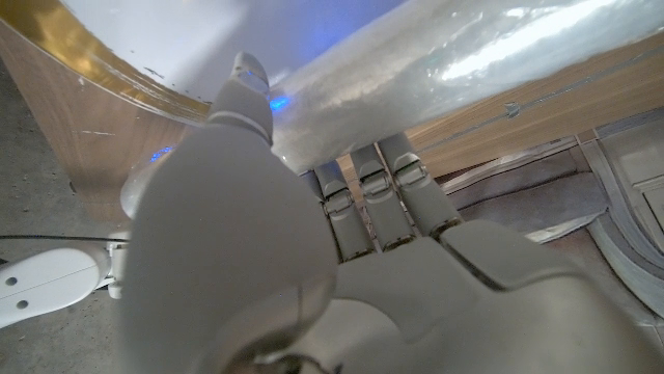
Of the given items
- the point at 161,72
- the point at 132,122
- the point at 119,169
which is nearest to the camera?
the point at 161,72

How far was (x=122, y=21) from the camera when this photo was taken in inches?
5.07

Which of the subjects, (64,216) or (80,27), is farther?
(64,216)

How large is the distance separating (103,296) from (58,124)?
0.577 metres

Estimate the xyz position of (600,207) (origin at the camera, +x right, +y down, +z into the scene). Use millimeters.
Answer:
(510, 23, 433)

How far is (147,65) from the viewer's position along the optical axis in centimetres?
15.9

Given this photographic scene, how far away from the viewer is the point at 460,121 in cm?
32.2

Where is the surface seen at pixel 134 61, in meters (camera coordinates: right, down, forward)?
(-0.129, -0.081, 0.154)

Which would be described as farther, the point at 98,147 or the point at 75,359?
the point at 75,359

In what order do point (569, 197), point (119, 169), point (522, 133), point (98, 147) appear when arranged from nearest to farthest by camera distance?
1. point (98, 147)
2. point (119, 169)
3. point (522, 133)
4. point (569, 197)

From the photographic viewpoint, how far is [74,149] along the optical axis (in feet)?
0.823

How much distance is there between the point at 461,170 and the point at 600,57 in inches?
16.18

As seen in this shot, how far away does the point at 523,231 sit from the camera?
50.7 cm

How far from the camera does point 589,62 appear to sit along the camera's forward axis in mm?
237

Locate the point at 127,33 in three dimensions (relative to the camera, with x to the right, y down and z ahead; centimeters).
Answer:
(-11.8, -8.6, 13.6)

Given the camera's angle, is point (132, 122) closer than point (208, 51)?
No

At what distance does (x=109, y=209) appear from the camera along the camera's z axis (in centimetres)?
48.6

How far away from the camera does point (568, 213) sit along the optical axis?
0.459m

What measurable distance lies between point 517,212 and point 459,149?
227 mm

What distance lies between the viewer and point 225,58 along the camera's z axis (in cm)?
16.3

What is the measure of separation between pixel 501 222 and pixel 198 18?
647mm

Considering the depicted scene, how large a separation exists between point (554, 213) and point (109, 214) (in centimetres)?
96.3

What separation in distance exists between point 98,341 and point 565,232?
3.519ft
